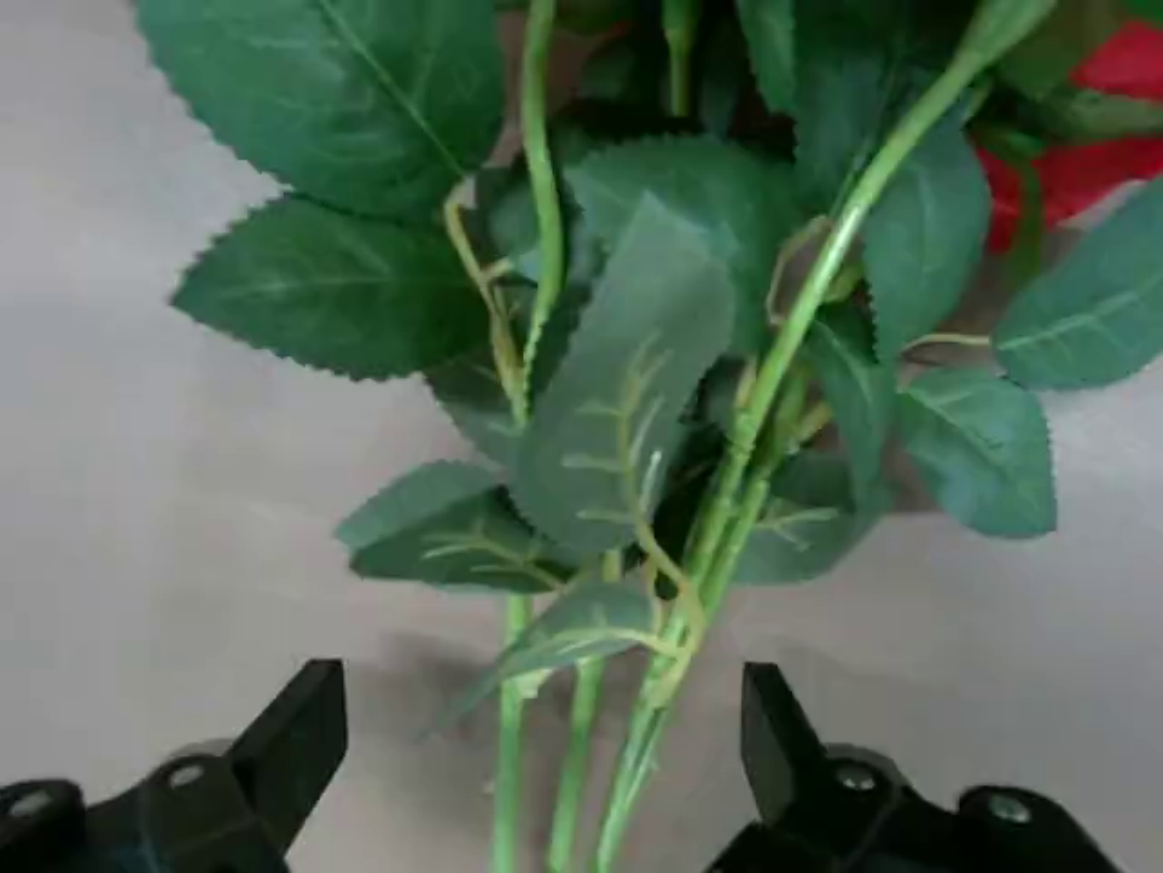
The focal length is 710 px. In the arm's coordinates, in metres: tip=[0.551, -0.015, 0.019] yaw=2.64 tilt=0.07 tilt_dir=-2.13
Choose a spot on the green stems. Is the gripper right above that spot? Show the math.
Green stems: at (578, 753)
Spot straight below the gripper: (547, 675)
Gap right in the image: about 0.006 m
Gap up in the image: about -0.025 m
Image right, in the arm's axes = (cos(yaw), sin(yaw)) = (cos(2.64), sin(2.64)) = (-0.877, 0.481)
Image up, in the arm's axes = (-sin(yaw), cos(yaw)) = (-0.481, -0.877)
Move = gap right * image right + gap up * image up = 0.006 * (-0.877, 0.481) + (-0.025) * (-0.481, -0.877) = (0.007, 0.025) m
New position = tip + move = (0.551, -0.015) + (0.007, 0.025) = (0.558, 0.010) m
Distance to move = sqrt(0.007^2 + 0.025^2) = 0.026 m
Lined up (within 0.02 m)? 0.026 >= 0.02, so no
